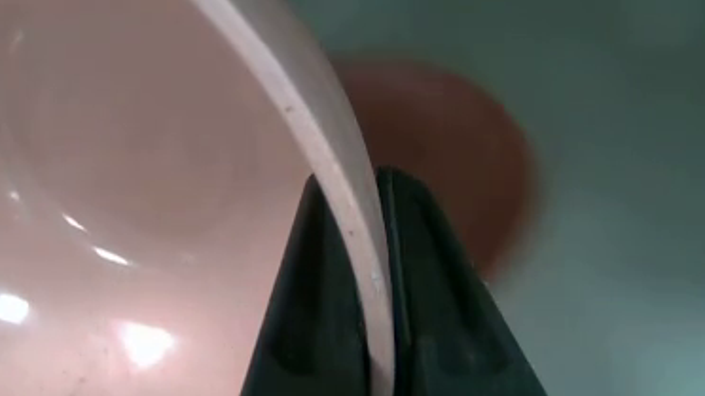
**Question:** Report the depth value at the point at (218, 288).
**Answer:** 15.2cm

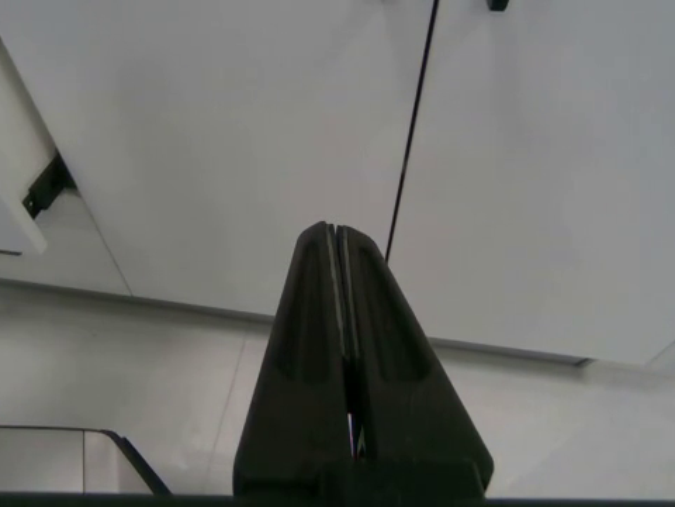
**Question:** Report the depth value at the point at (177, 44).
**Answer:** 38.5cm

